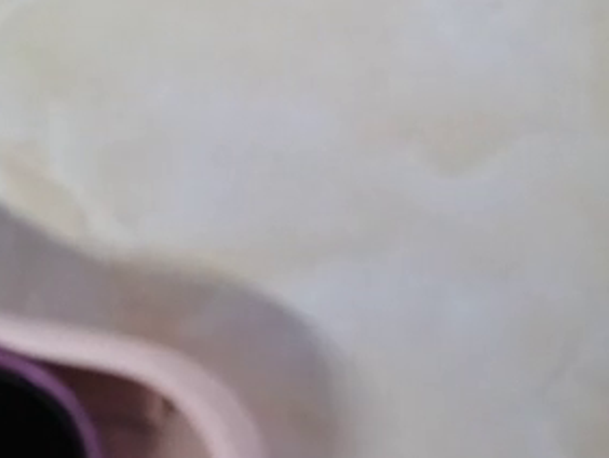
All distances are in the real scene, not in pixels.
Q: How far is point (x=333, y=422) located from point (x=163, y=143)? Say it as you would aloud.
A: Thirty-two millimetres.
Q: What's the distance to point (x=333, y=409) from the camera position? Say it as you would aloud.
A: One hundred three millimetres.
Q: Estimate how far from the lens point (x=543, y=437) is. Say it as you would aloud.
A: One hundred millimetres.
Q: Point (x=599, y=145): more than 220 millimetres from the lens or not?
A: No.
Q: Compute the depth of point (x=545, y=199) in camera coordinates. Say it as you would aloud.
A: One hundred three millimetres.
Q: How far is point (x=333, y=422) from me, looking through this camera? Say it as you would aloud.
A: One hundred two millimetres.
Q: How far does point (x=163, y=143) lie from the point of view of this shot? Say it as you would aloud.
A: One hundred nine millimetres.
